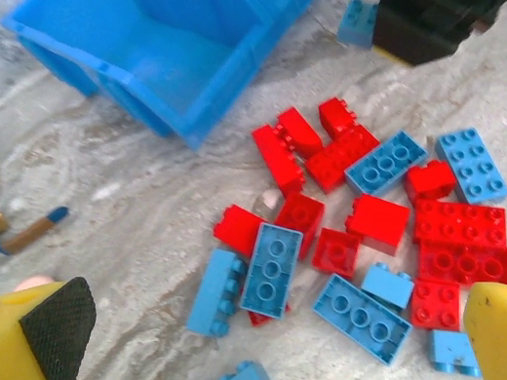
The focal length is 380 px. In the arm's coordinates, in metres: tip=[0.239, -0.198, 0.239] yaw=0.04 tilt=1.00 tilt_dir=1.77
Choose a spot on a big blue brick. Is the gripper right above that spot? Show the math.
Big blue brick: pixel (343, 305)
Spot straight below the gripper: (347, 358)
Gap right in the image: about 0.002 m
Gap up in the image: about 0.034 m
Image right, in the arm's axes = (cos(yaw), sin(yaw)) = (cos(0.04), sin(0.04)) = (0.999, 0.040)
Image up, in the arm's axes = (-sin(yaw), cos(yaw)) = (-0.040, 0.999)
Move = gap right * image right + gap up * image up = 0.002 * (0.999, 0.040) + 0.034 * (-0.040, 0.999) = (0.001, 0.034) m
New position = tip + move = (0.239, -0.198) + (0.001, 0.034) = (0.240, -0.164) m
Length of the move = sqrt(0.001^2 + 0.034^2) = 0.034 m
Lined up (within 0.02 m)? 0.034 >= 0.02, so no
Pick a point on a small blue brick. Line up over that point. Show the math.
Small blue brick: pixel (462, 149)
Spot straight below the gripper: (347, 358)
Gap right in the image: about 0.111 m
Gap up in the image: about 0.152 m
Image right, in the arm's axes = (cos(yaw), sin(yaw)) = (cos(0.04), sin(0.04)) = (0.999, 0.040)
Image up, in the arm's axes = (-sin(yaw), cos(yaw)) = (-0.040, 0.999)
Move = gap right * image right + gap up * image up = 0.111 * (0.999, 0.040) + 0.152 * (-0.040, 0.999) = (0.105, 0.156) m
New position = tip + move = (0.239, -0.198) + (0.105, 0.156) = (0.344, -0.042) m
Length of the move = sqrt(0.105^2 + 0.156^2) = 0.188 m
Lined up before moving (within 0.02 m)? 0.188 >= 0.02, so no
